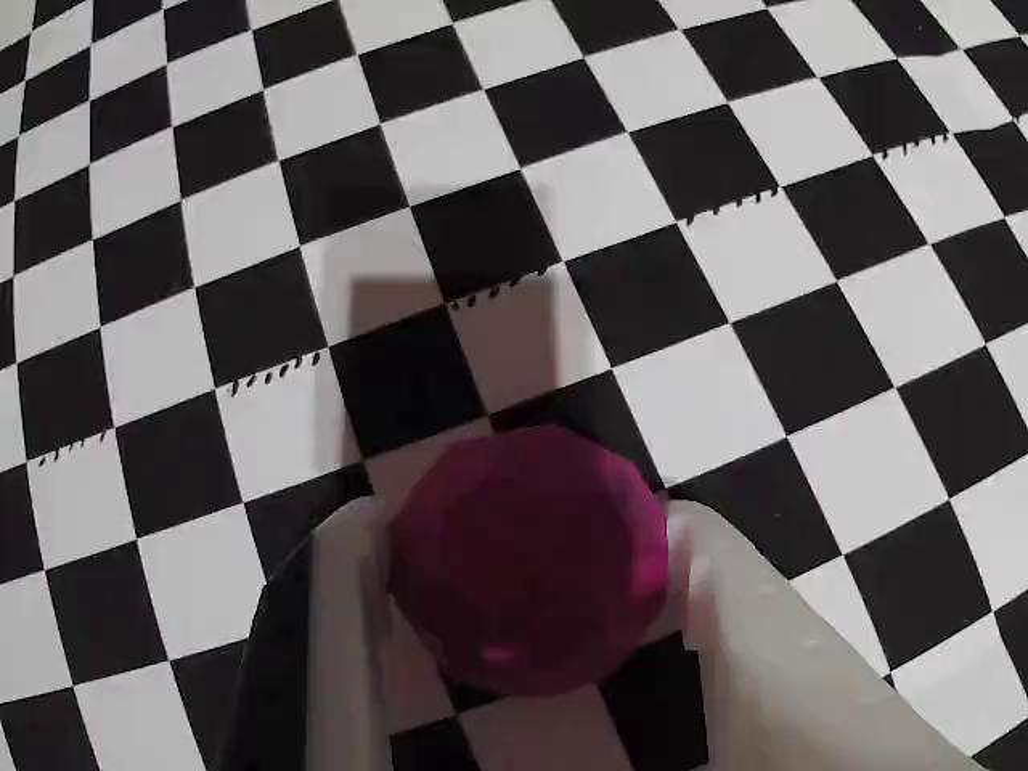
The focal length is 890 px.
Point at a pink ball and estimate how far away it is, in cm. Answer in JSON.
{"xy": [530, 538], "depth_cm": 10.5}
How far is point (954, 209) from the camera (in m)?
0.145
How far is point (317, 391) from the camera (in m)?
0.132
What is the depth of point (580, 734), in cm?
11.4
